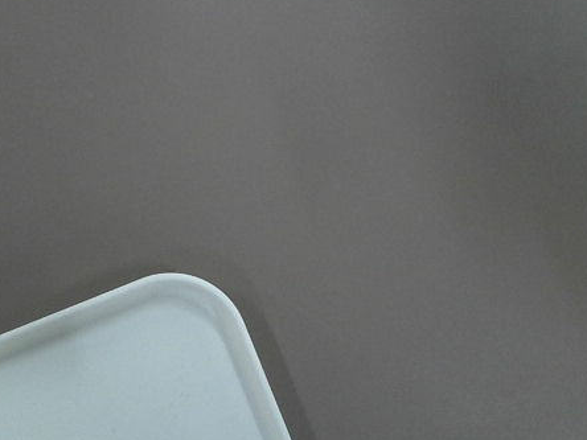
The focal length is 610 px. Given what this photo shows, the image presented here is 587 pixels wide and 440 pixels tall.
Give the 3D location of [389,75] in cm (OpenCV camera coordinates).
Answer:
(4.9, -7.3, 31.7)

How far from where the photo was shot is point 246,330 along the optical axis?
0.914 ft

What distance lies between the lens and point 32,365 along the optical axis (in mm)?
256

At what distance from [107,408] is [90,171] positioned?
0.105m

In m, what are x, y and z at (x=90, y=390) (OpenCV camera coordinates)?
(-0.087, 0.074, 0.261)

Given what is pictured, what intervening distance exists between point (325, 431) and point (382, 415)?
2.8 cm

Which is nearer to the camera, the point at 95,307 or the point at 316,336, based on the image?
the point at 95,307

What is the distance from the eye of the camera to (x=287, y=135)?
299mm

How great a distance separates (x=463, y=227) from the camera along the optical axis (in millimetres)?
317

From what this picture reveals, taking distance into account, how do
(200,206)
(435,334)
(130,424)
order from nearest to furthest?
(130,424) → (200,206) → (435,334)

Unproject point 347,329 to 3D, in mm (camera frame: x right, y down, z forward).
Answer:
(25, 52, 295)

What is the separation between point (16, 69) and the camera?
27.1cm

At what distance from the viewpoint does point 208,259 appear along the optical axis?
0.282 meters

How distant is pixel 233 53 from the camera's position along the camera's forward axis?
0.297m

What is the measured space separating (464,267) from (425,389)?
2.47 inches

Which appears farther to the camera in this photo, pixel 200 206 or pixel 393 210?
pixel 393 210

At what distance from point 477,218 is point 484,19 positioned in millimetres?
108

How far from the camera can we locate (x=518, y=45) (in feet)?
1.109

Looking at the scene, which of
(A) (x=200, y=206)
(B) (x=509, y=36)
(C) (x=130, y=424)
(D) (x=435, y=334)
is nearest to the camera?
(C) (x=130, y=424)

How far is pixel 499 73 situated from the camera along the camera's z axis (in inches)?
13.10

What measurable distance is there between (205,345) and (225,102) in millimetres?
115

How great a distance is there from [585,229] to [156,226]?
0.727 feet

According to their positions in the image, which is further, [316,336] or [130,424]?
[316,336]
